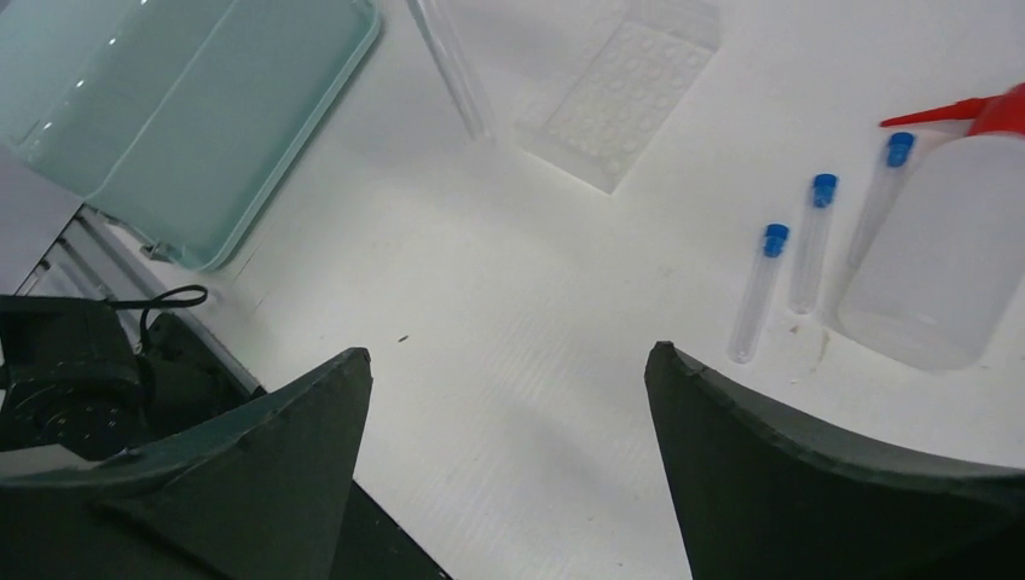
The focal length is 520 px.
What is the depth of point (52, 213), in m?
0.55
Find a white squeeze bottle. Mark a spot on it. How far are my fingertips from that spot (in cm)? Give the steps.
Where the fingertips would meet: at (508, 357), depth ≈ 14.9 cm
White squeeze bottle: at (937, 277), depth ≈ 23.5 cm
Forward = object depth − fingertip depth = 23.5 − 14.9 = 8.6 cm
Right of the fingertips ≈ 19.4 cm
Down from the fingertips ≈ -2.6 cm
Straight-line distance = √(forward² + right² + down²) = √(8.6² + 19.4² + (-2.6)²) = 21.4 cm
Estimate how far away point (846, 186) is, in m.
0.31
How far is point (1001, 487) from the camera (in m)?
0.04
